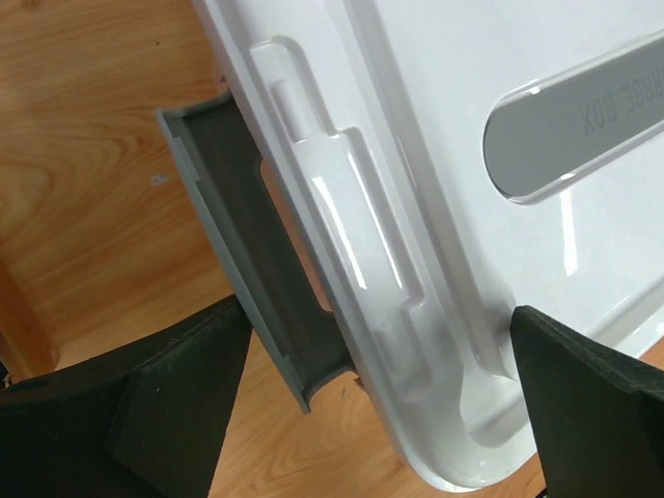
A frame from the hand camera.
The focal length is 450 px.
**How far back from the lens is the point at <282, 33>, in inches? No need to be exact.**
4 inches

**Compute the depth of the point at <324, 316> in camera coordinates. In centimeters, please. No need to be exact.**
14 centimeters

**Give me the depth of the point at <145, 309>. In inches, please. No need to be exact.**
10 inches

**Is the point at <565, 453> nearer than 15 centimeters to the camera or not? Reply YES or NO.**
YES

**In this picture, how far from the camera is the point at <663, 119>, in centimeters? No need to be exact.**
17 centimeters

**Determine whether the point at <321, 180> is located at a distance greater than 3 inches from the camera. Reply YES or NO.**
YES

